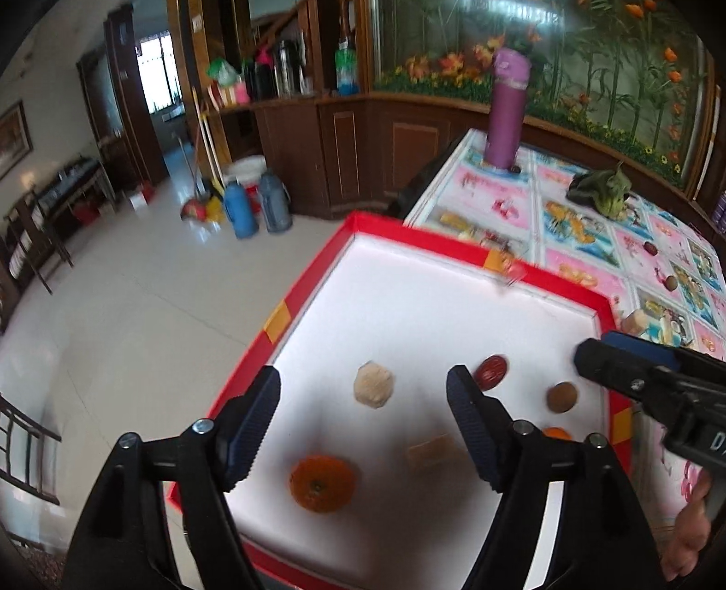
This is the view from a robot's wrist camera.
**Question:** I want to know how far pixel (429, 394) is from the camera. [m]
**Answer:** about 0.165 m

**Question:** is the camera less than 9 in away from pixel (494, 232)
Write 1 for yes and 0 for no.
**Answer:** 0

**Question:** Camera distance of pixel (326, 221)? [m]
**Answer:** about 1.614 m

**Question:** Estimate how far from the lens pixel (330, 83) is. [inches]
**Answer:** about 44.2 in

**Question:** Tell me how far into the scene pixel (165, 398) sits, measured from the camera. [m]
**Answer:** about 0.895 m

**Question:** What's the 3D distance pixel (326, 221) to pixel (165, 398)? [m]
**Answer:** about 1.261 m

